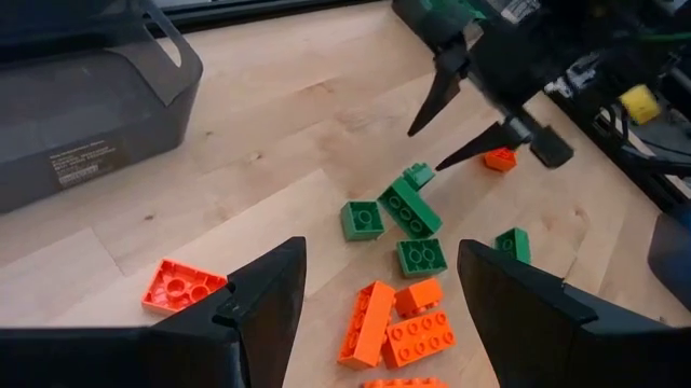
> Viewing this photo on a small screen that starts at the top and scrolls down, which of the green brick at [411, 211] or the orange brick at [418, 298] comes into view first?
[a] the green brick
[b] the orange brick
a
> Rejecting the object shown lower in the frame, which of the orange block at [365, 337] or the green brick at [411, 211] would be chosen?
[a] the green brick
[b] the orange block
a
> If the camera image were accidentally flipped horizontally twice, which side of the gripper would the green brick at [411, 211] be on, right or left?
[a] left
[b] right
b
